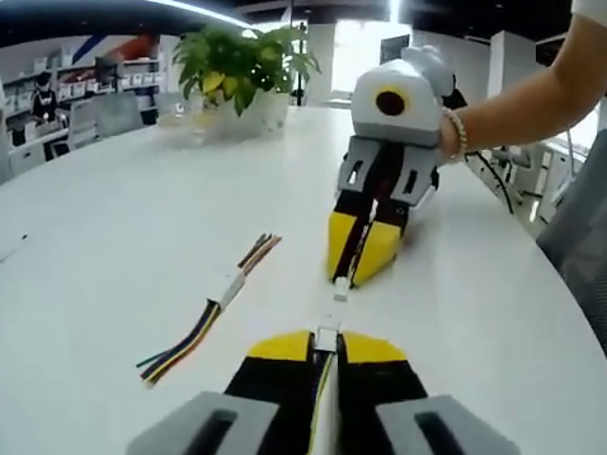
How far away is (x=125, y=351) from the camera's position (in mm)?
119

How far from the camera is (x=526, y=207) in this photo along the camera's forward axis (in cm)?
237.8

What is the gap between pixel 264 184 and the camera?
35.0 centimetres

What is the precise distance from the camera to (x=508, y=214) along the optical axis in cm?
28.6

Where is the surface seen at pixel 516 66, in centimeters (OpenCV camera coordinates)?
(365.1, -275.9, 290.4)

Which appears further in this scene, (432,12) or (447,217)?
(432,12)

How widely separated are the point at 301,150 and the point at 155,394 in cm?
49.6

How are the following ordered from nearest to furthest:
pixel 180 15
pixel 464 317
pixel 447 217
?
1. pixel 464 317
2. pixel 447 217
3. pixel 180 15

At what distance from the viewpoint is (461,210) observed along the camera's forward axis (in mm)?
293

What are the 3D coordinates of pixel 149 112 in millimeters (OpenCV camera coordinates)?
(-3359, -2340, 4647)

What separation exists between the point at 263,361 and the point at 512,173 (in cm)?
377.2

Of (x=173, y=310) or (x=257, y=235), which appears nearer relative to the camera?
(x=173, y=310)

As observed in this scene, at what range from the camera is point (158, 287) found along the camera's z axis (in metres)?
0.17

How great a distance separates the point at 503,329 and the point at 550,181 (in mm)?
3160

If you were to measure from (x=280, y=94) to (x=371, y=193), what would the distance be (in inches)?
19.58

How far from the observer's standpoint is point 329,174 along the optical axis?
39.5cm

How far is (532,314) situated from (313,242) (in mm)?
192

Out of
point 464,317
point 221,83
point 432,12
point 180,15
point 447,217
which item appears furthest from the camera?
point 180,15

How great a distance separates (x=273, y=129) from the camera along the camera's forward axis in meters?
0.63

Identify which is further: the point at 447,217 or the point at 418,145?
the point at 447,217

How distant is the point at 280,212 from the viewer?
279 mm

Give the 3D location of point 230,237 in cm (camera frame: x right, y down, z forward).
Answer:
(-6.6, 0.9, 23.5)

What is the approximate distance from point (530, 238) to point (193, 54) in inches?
29.64
